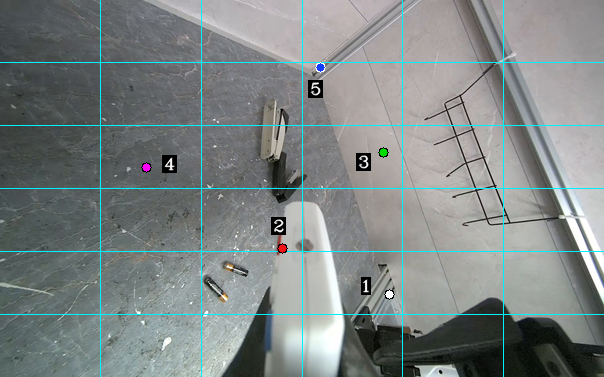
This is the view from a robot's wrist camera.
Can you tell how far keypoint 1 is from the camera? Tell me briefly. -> Around 28.5 inches.
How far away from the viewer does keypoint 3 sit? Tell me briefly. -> Looks like 29.1 inches.
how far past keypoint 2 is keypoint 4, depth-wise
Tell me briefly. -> Approximately 9.5 inches.
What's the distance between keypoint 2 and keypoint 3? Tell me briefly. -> It comes to 29.2 inches.
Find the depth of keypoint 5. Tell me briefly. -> That's 31.7 inches.
